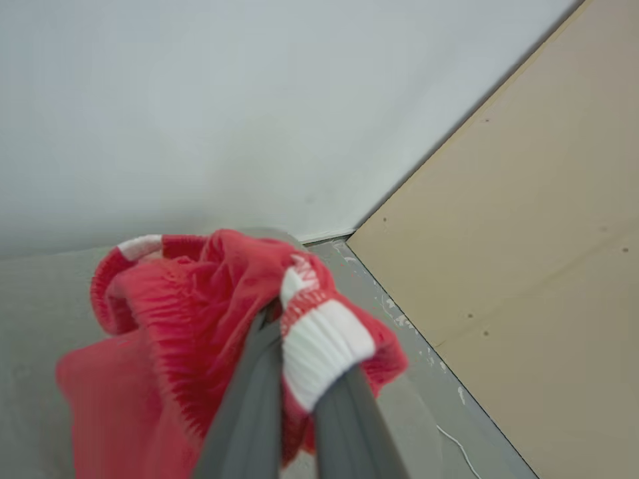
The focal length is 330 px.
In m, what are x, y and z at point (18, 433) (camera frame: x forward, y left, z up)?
(0.229, 0.239, -0.156)

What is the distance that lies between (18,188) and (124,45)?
21.0 cm

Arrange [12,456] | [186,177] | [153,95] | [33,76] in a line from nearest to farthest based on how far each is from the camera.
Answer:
[12,456] → [33,76] → [153,95] → [186,177]

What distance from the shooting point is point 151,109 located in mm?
386

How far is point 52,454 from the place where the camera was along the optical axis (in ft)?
0.767

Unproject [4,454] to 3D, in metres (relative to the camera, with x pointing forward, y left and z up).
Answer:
(0.215, 0.237, -0.164)

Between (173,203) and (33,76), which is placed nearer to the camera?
(33,76)

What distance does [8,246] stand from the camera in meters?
0.384

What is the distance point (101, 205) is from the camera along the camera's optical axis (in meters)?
0.442

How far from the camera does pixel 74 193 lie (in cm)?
39.7

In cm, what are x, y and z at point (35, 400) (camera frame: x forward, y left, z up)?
(25.2, 24.3, -13.9)

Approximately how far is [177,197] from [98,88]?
23.1 centimetres

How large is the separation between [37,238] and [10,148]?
0.154 m

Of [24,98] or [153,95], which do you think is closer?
[24,98]

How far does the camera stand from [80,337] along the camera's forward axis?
312 millimetres

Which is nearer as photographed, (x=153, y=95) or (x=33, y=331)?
(x=33, y=331)

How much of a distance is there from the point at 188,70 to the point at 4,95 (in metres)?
0.190

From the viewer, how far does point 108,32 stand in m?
0.290

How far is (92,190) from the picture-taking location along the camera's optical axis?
0.413m

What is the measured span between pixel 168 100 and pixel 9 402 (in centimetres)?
35.5

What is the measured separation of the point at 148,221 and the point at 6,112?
271 millimetres

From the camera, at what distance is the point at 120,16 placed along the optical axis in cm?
28.6

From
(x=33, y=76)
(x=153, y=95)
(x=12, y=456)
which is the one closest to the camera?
(x=12, y=456)
